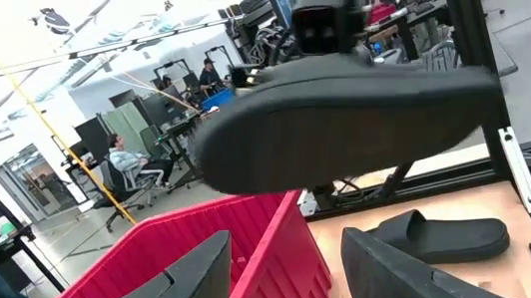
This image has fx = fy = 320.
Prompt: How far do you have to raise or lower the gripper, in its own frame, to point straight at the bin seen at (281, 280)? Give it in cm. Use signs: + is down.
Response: 21.7

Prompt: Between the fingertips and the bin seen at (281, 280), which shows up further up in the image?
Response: the fingertips

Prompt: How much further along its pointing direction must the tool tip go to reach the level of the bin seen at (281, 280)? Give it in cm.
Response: 26.8

